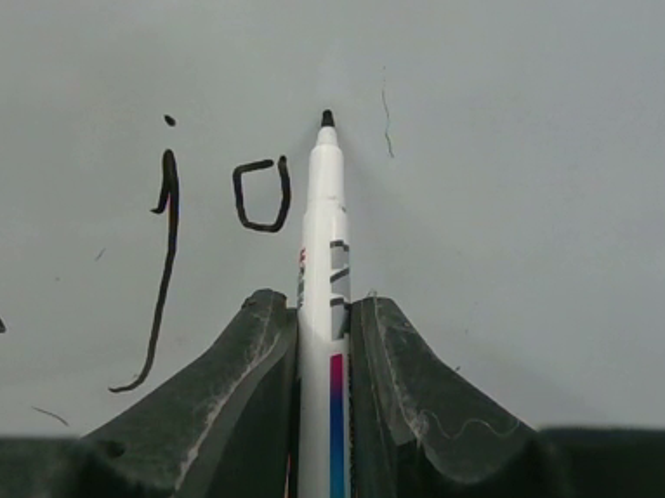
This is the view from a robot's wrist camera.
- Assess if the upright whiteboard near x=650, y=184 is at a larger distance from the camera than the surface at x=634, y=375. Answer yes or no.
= No.
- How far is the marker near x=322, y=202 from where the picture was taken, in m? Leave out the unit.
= 0.154
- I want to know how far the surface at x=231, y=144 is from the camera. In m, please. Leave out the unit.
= 0.185
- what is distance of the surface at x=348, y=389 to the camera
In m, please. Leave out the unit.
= 0.120
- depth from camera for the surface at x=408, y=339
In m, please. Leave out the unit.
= 0.112
